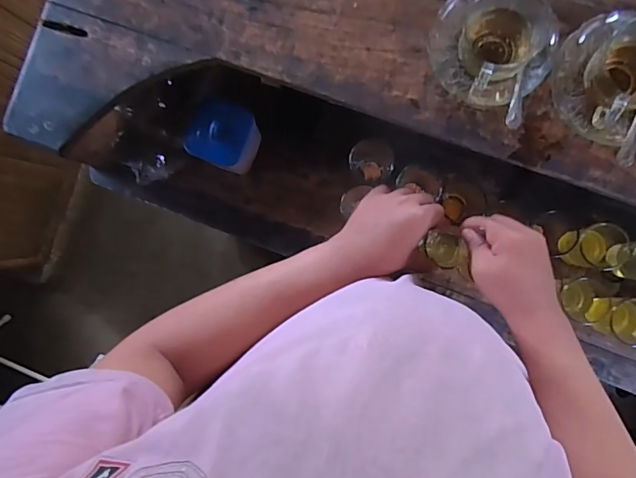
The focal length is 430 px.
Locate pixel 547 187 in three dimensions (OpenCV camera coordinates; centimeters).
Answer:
(34.0, -7.6, 63.8)

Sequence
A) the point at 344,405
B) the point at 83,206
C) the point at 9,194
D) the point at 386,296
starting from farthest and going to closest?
1. the point at 83,206
2. the point at 9,194
3. the point at 386,296
4. the point at 344,405

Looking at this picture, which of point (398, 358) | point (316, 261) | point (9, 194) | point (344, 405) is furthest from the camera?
point (9, 194)

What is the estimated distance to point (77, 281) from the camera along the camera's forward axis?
1.526 meters

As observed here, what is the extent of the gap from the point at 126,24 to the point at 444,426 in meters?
0.597

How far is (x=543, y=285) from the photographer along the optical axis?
453 millimetres

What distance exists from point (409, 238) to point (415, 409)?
0.241 m

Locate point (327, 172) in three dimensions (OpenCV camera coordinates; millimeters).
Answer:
(15, -102, 662)

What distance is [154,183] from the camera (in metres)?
0.673

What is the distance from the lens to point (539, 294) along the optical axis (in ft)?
1.474

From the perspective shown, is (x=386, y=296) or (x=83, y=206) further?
(x=83, y=206)

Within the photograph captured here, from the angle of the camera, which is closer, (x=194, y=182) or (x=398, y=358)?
(x=398, y=358)

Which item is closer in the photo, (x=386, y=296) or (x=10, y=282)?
(x=386, y=296)

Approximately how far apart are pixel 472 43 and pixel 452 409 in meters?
0.392

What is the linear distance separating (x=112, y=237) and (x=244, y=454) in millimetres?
1518

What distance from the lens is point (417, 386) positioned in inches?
11.95

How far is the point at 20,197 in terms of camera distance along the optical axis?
1.339 m

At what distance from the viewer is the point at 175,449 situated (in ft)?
0.735

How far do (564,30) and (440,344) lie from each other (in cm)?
39.7

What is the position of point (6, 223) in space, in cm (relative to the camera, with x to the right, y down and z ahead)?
(-95.9, -4.8, 132.4)

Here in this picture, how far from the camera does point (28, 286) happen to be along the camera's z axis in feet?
4.721

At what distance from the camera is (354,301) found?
1.354 ft
